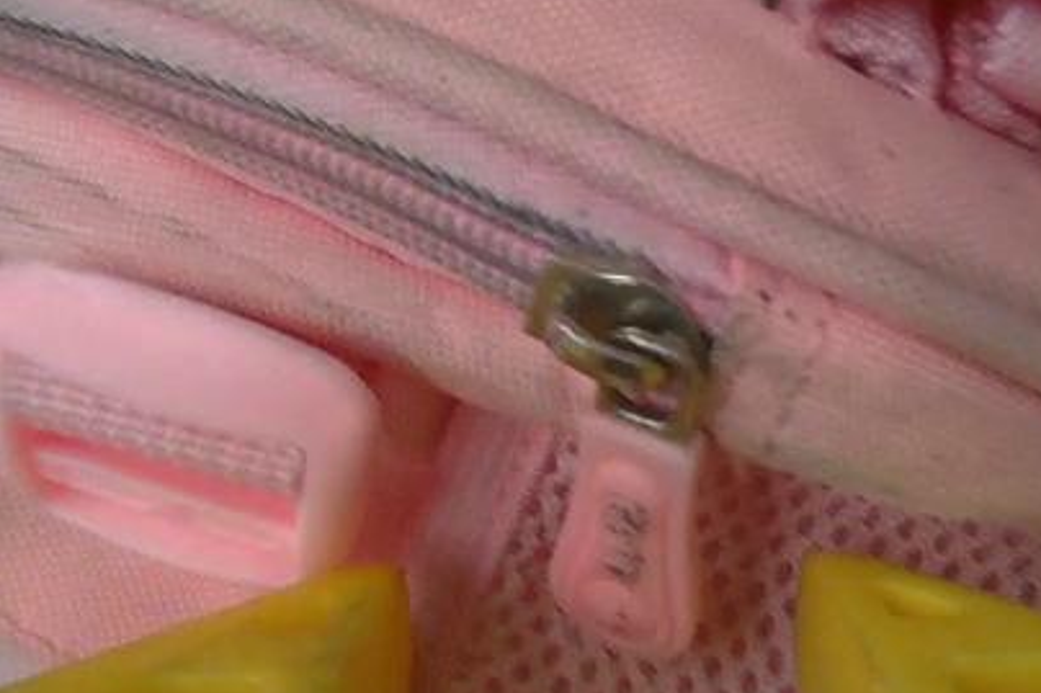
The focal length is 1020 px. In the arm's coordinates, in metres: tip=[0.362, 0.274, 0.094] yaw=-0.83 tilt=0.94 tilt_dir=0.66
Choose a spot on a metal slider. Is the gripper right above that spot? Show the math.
Metal slider: at (627, 341)
Where the gripper would land: (596, 610)
Offset right in the picture ≈ 0.000 m
Offset up in the picture ≈ 0.018 m
Picture right, in the arm's axes = (cos(yaw), sin(yaw)) = (cos(-0.83), sin(-0.83)) = (0.675, -0.738)
Picture up, in the arm's axes = (-sin(yaw), cos(yaw)) = (0.738, 0.675)
Move = offset right × picture right + offset up × picture up = 0.000 × (0.675, -0.738) + 0.018 × (0.738, 0.675) = (0.013, 0.012) m
Target = tip + move = (0.362, 0.274) + (0.013, 0.012) = (0.375, 0.286) m
Distance to move = √(0.013² + 0.012²) = 0.018 m
Lined up (within 0.02 m)? 0.018 < 0.02, so yes
